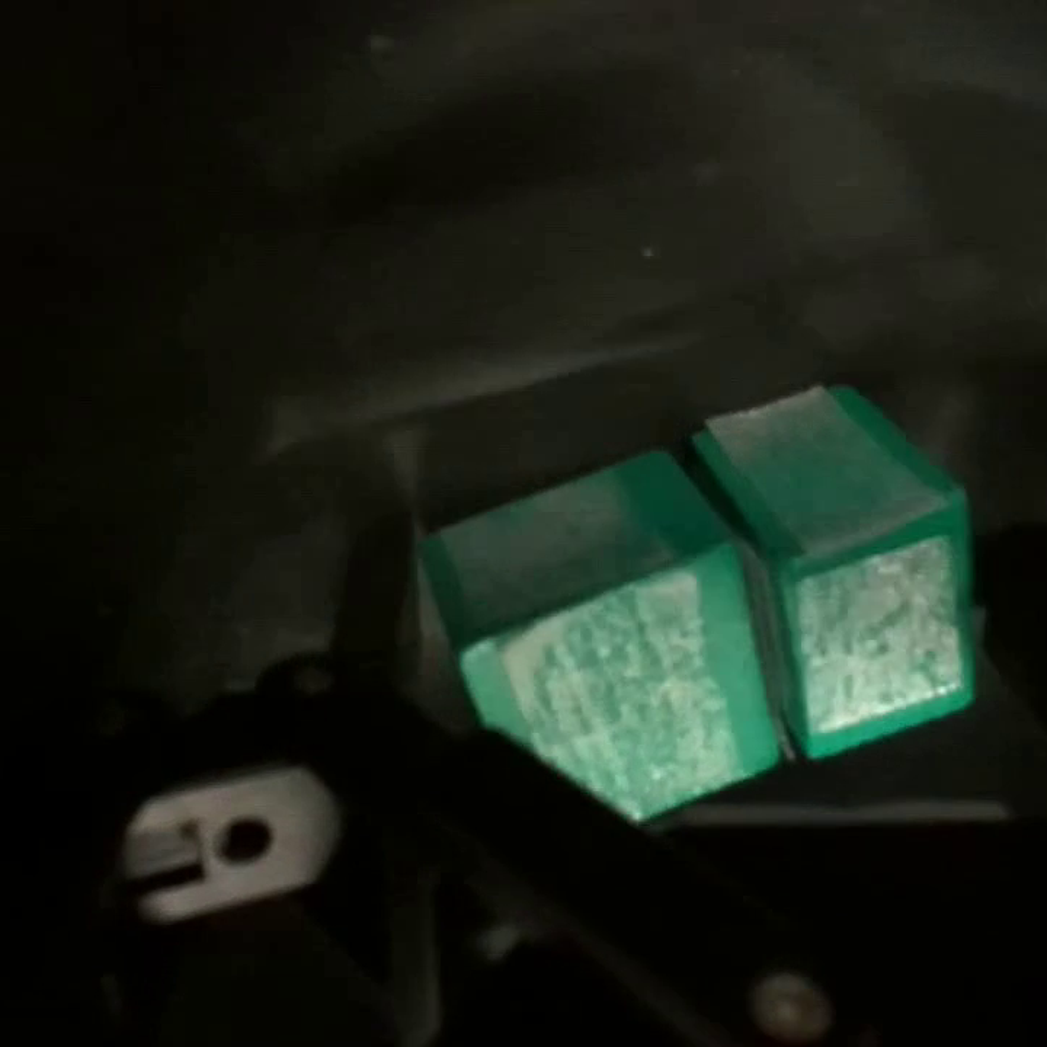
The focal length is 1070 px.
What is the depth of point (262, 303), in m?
0.145
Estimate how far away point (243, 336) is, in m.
0.146
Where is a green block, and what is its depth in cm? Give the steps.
Location: (588, 579)
Opposite edges: (471, 700), (748, 598)
Size in the image = sqrt((748 - 471)^2 + (700 - 598)^2) = 295 px
Actual size: about 4.1 cm
Depth = focal length * actual size / size in the image = 1070 * 4.1 / 295 = 14.9 cm
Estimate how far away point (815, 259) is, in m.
0.157
